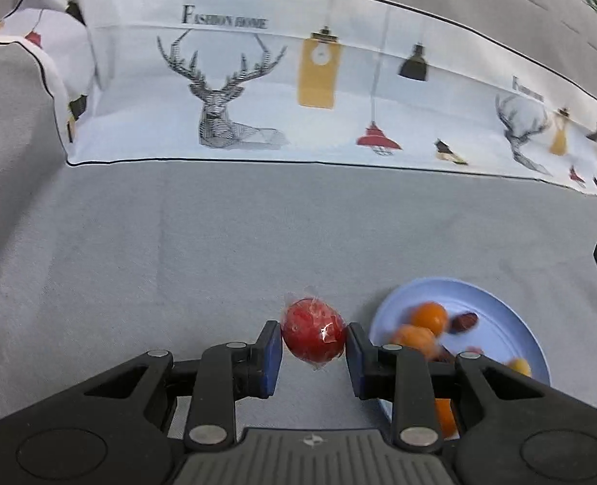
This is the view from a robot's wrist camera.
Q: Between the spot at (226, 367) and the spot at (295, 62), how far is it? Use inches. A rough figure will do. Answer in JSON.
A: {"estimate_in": 21}
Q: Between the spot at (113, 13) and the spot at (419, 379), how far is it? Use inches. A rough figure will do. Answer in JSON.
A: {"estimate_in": 21}
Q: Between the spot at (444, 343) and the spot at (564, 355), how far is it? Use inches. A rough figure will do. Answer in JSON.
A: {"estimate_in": 7}
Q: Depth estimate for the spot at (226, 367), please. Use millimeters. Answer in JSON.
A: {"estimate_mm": 90}
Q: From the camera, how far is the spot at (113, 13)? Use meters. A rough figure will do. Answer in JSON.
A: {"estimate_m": 0.37}
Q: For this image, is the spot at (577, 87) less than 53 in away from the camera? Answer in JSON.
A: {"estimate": true}
